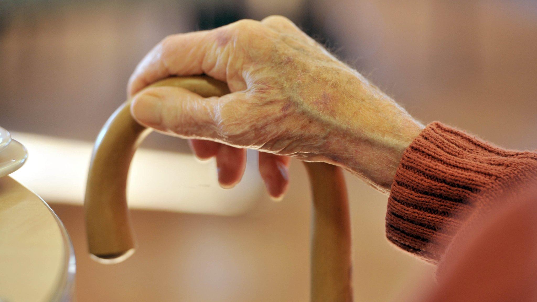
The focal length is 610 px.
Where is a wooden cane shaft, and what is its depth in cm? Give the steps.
Location: (118, 222)
Opposite edges: (91, 166), (348, 239)
Size in the image = √((348 - 91)² + (239 - 166)²) = 267 px
True size ≈ 12.8 cm
Distance = focal length · true size / size in the image = 610 · 12.8 / 267 = 29.2 cm
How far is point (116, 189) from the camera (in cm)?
29.5
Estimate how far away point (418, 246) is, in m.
0.26
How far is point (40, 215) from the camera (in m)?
0.21
